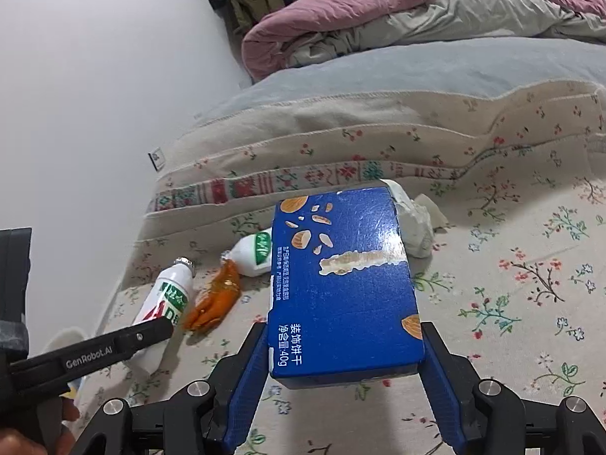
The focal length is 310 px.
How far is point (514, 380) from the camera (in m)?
0.15
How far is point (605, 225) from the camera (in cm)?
21.1
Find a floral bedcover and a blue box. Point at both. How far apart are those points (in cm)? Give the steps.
Floral bedcover: at (552, 281), depth ≈ 19.2 cm
Blue box: at (343, 319), depth ≈ 11.0 cm
Gap across the image ≈ 15.5 cm
Depth gap = 19.2 - 11.0 = 8.2 cm
Straight-line distance = sqrt(gap across the image^2 + depth gap^2) = sqrt(15.5^2 + 8.2^2) = 17.5 cm
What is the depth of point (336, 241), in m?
0.13
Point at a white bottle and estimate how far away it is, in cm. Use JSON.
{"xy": [168, 297], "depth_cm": 22.9}
